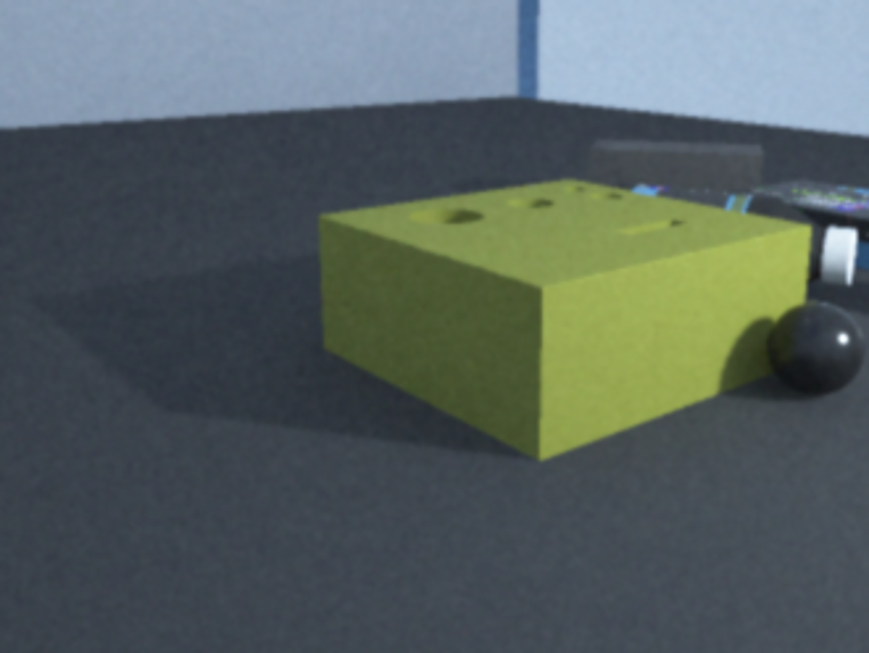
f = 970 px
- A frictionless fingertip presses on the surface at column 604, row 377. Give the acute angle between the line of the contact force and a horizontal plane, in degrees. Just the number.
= 0
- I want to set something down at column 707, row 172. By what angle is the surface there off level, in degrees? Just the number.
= 90
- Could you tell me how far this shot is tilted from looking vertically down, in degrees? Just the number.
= 72
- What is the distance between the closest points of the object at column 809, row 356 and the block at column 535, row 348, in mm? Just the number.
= 4
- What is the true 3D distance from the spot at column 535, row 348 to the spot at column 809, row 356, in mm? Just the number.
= 125
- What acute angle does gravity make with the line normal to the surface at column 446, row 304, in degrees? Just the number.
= 90
